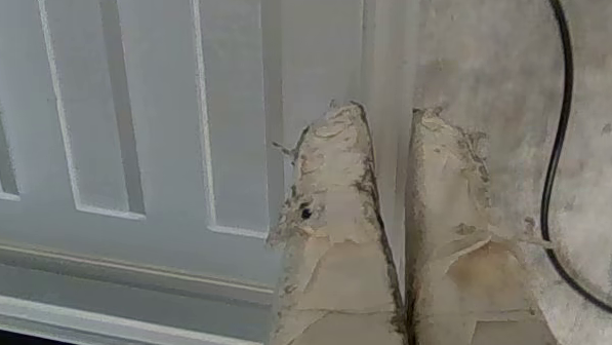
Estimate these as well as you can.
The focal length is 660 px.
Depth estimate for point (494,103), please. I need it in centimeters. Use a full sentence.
Seen from the camera, point (494,103) lies at a depth of 44.8 centimeters.
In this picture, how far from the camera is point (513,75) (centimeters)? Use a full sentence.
From the viewpoint of this photo, point (513,75) is 44.1 centimeters away.
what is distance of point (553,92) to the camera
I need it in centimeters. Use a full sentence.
The camera sees point (553,92) at a depth of 44.2 centimeters.
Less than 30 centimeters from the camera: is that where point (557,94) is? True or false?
false
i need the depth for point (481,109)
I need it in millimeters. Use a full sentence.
The depth of point (481,109) is 451 millimeters.
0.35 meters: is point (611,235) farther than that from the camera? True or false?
true
